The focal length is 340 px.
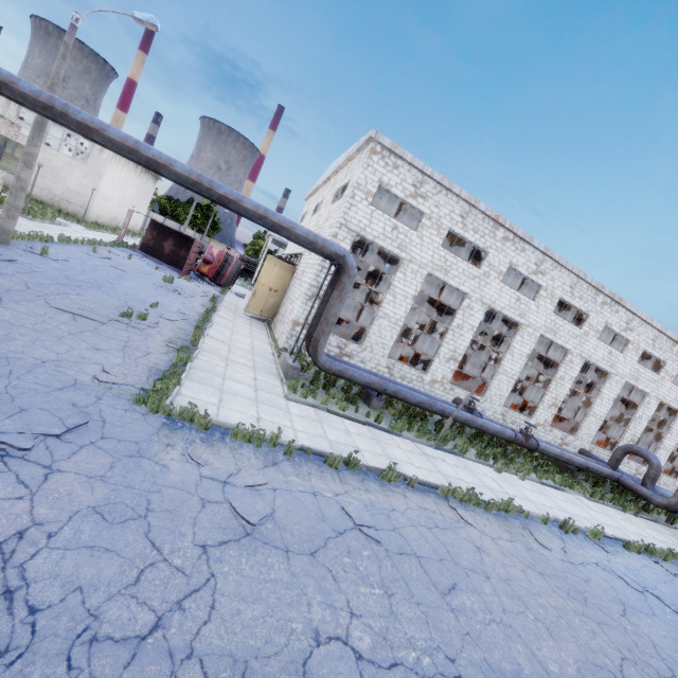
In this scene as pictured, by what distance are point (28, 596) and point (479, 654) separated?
5.36m

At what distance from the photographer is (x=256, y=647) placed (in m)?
3.48

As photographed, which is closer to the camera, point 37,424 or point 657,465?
point 37,424

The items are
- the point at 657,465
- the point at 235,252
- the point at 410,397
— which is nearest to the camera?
the point at 410,397

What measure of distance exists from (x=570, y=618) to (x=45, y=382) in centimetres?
1062

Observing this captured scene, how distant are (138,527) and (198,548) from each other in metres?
0.78

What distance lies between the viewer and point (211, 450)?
6254 millimetres

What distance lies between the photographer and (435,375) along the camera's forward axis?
65.5ft

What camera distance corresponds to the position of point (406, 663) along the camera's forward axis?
13.2 ft

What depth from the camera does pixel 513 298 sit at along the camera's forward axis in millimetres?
20109

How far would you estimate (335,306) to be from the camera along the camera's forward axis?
1277cm

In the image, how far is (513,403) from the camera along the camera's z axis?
1019 inches

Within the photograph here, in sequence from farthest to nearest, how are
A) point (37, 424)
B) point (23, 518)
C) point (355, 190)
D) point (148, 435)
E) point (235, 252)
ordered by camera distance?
point (235, 252) → point (355, 190) → point (148, 435) → point (37, 424) → point (23, 518)

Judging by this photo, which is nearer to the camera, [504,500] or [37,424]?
[37,424]

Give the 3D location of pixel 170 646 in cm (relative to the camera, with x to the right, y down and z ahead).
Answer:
(-157, 286, 315)

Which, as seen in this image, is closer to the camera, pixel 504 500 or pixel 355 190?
pixel 504 500

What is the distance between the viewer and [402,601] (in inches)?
194

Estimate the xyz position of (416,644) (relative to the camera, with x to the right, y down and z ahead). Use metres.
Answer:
(1.00, 3.92, 4.35)

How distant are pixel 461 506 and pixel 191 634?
7451 millimetres

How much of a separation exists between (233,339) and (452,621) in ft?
41.5

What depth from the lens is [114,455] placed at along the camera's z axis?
517 cm

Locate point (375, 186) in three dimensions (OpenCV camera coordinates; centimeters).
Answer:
(178, -741, 1653)

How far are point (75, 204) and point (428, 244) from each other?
106ft
